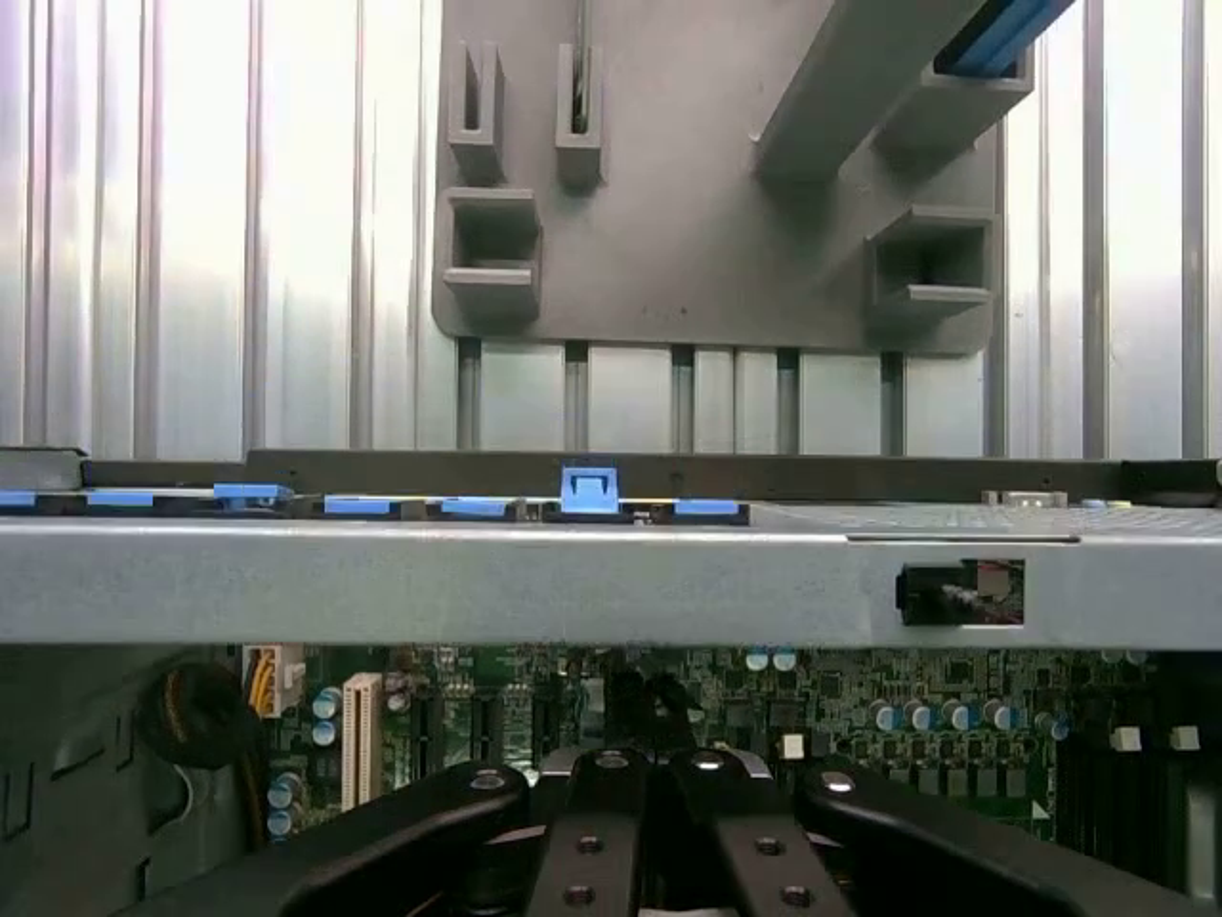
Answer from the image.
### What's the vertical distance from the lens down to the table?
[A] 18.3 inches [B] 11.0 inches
B

